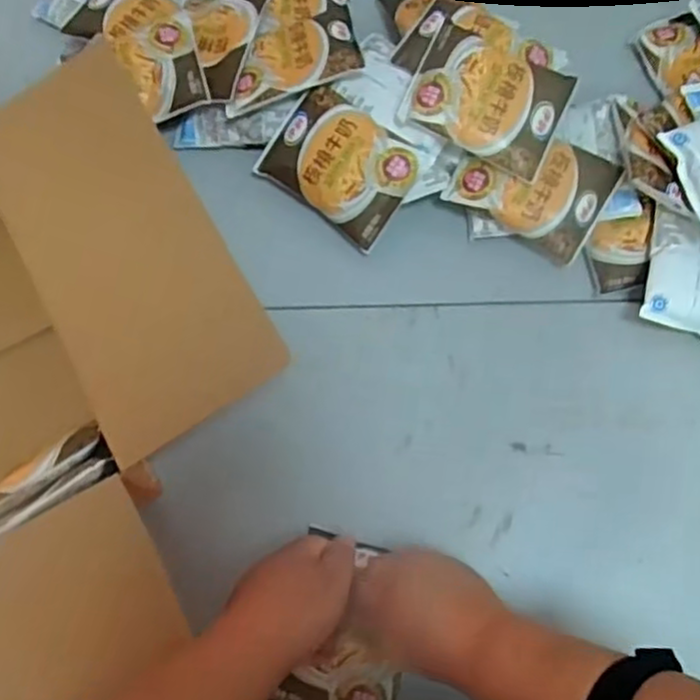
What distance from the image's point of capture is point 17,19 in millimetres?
688

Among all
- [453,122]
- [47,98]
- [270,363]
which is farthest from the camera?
[453,122]

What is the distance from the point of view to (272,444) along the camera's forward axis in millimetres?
585

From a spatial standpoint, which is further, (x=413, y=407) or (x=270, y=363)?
(x=413, y=407)

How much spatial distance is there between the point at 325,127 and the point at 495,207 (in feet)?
0.548

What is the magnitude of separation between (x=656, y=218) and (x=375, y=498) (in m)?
0.353

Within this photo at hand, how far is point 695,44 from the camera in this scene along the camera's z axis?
68.2 cm

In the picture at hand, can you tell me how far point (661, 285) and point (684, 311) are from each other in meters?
0.029

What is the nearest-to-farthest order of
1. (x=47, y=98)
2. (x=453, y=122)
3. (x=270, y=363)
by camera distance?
1. (x=270, y=363)
2. (x=47, y=98)
3. (x=453, y=122)

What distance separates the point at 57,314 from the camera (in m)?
0.478

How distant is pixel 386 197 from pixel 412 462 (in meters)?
0.231

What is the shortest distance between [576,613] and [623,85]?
51.9cm

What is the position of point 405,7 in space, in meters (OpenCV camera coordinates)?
(0.056, -0.341, 0.679)

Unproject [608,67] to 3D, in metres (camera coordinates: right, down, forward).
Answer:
(0.269, -0.294, 0.708)

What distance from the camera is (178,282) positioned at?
48.3cm

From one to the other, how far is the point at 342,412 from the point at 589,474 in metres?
0.214

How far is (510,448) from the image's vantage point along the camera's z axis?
1.876 ft

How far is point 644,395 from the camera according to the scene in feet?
1.926

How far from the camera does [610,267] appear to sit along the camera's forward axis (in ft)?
2.012

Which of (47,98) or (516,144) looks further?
(516,144)

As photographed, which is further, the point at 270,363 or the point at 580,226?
the point at 580,226

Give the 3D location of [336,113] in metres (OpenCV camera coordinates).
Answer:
(-0.012, -0.210, 0.607)

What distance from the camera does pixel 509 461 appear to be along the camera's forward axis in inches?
22.39
